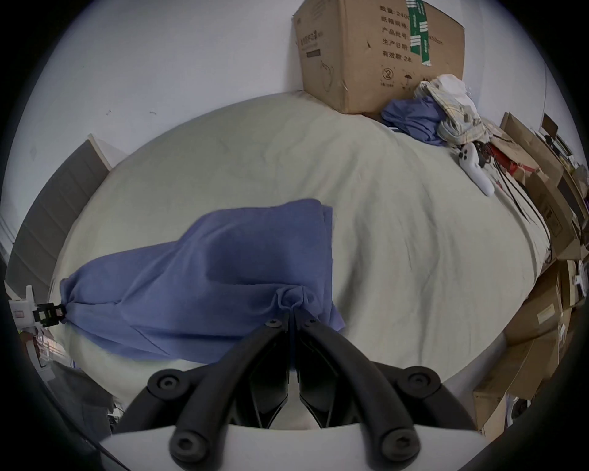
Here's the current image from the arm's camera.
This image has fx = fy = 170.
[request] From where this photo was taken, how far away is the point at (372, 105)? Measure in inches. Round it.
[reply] 16 in.
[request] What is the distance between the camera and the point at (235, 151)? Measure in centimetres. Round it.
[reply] 33 cm.
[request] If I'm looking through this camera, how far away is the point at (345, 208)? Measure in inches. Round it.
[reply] 8 in.
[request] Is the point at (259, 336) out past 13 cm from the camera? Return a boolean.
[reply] False
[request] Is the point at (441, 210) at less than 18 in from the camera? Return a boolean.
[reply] True
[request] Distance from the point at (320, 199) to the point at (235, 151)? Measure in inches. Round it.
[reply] 9 in.
